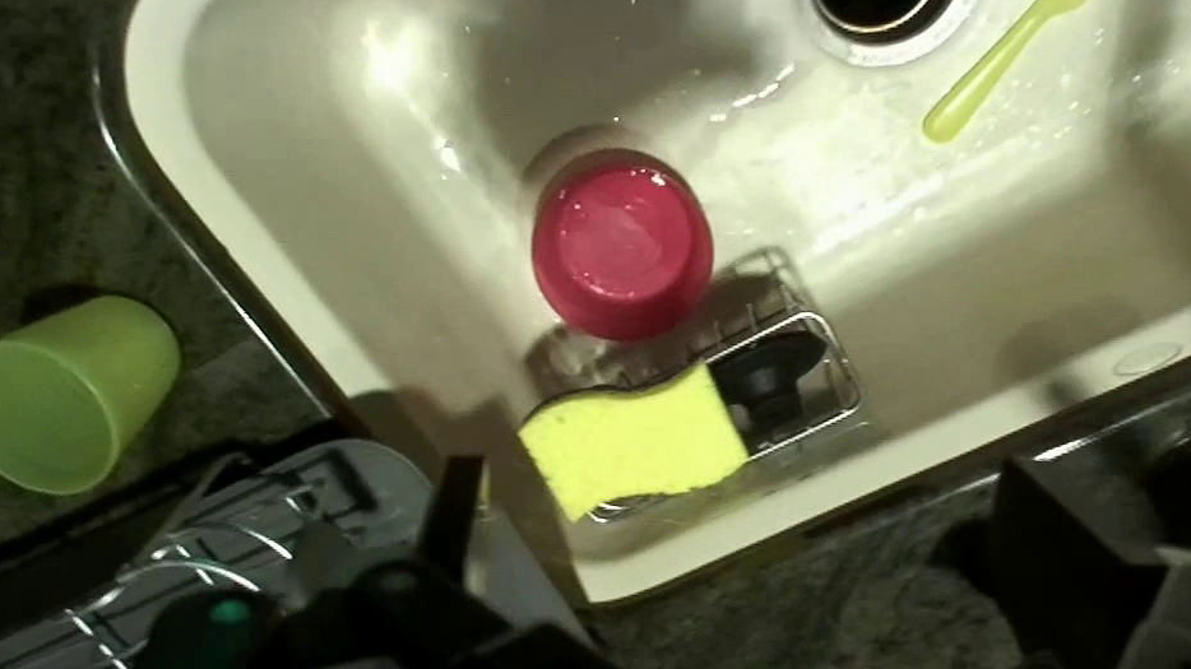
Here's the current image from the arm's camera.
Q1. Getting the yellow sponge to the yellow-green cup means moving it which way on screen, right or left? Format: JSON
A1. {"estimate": "left"}

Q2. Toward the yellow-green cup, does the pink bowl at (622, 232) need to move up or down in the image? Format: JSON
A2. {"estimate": "down"}

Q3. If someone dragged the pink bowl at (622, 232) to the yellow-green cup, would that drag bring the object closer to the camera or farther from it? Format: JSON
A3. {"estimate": "closer"}

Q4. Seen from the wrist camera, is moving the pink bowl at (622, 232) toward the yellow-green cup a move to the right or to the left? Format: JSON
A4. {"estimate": "left"}

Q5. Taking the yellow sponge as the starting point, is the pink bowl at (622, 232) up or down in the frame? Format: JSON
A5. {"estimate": "up"}

